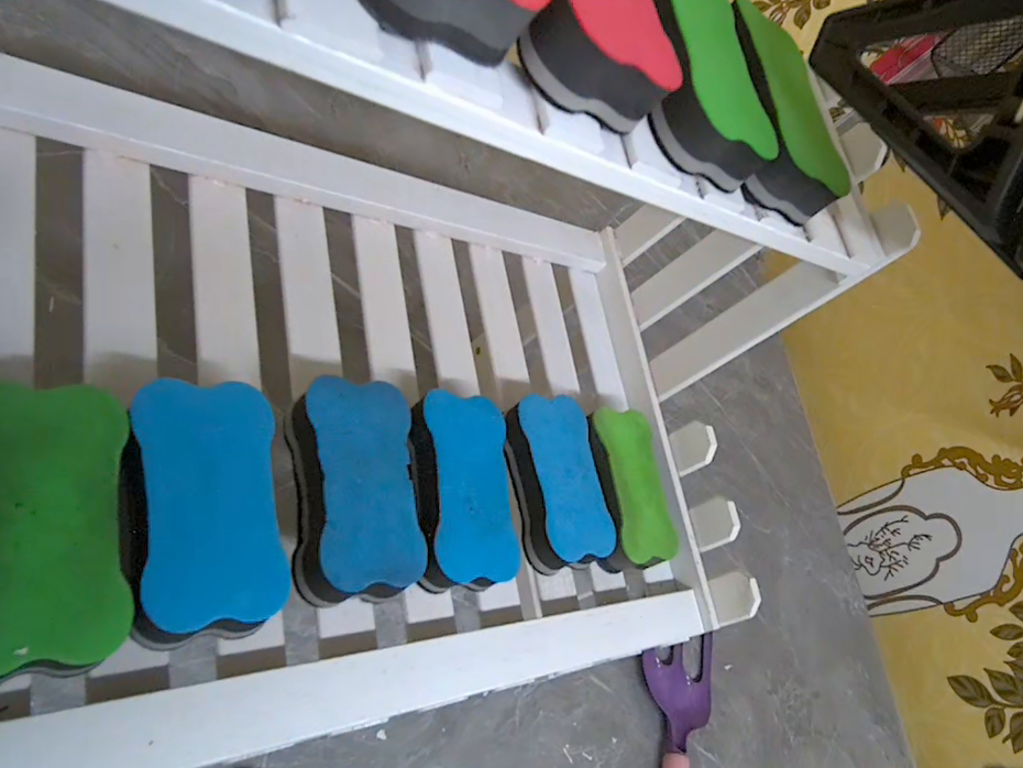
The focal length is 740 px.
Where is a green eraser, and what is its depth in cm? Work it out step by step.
Pixel: (34, 604)
Edges: (29, 666), (43, 391)
Apparent size = sqrt((43 - 29)^2 + (666 - 391)^2) = 275 px
Real size: about 6.6 cm
Depth = focal length * real size / apparent size = 740 * 6.6 / 275 = 17.8 cm
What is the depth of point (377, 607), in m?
0.255
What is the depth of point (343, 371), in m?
0.300
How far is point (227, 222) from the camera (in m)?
0.272
